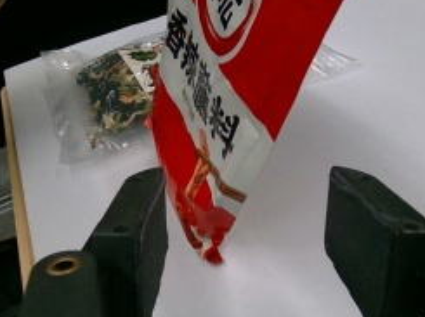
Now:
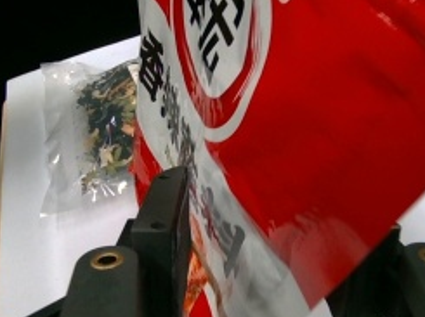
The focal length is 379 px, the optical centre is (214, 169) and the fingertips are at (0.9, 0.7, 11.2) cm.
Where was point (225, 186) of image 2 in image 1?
[230, 88]
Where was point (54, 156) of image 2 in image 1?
[63, 124]
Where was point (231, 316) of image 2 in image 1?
[227, 178]
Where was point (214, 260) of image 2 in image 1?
[216, 152]
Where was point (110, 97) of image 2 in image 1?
[106, 77]
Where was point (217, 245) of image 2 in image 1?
[219, 138]
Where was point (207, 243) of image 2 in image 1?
[211, 144]
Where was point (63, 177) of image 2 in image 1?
[72, 139]
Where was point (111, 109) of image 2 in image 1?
[109, 85]
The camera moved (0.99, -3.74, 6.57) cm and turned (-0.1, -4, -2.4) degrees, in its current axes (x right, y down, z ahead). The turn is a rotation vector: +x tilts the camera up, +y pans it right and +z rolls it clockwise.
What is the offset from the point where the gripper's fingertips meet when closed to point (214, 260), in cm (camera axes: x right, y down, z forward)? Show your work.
In image 1: (216, 152)
Lens distortion: small
Without the rotation = (216, 152) rotated by (0.1, 4, 2.4) degrees = (243, 152)
Shift in y = 152 - 260 = -108 px
Pixels from centre = 152 - 169 = -17 px
Depth = (focal length * move down - pixels from centre * move ahead) / shift = (379 * (-3.74) - (-17) * 6.57) / (-108) = (-1417.46 - (-111.69)) / (-108) = -1305.77 / (-108) = 12.1 cm
Right of the camera = (x - centre x) * depth / focal length = (214 - 214) * 12.1 / 379 = 0.0 cm
Down from the camera = (y - centre y) * depth / focal length = (260 - 169) * 12.1 / 379 = 2.9 cm
From the fingertips = (right, down, depth) - fingertips = (0.0, 2.9, 12.1) - (0.9, 0.7, 11.2) = (-0.9, 2.2, 0.9) cm
Would the fingertips close on that exact spot? no
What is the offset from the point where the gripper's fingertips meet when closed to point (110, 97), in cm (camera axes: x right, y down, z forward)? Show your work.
In image 1: (106, 77)
Lens distortion: small
Without the rotation = (106, 77) rotated by (0.1, 4, 2.4) degrees = (138, 74)
Shift in x = 138 - 110 = 28 px
Pixels from centre = 138 - 214 = -76 px
Depth = (focal length * move right - pixels from centre * move ahead) / shift = (379 * 0.99 - (-76) * 6.57) / 28 = (375.21 - (-499.32)) / 28 = 874.53 / 28 = 31.2 cm
Right of the camera ≈ -8.7 cm
Down from the camera ≈ -6.0 cm
From the fingertips = (right, down, depth) - fingertips = (-8.7, -6.0, 31.2) - (0.9, 0.7, 11.2) = (-9.6, -6.7, 20.0) cm
Would the fingertips close on that exact spot? no
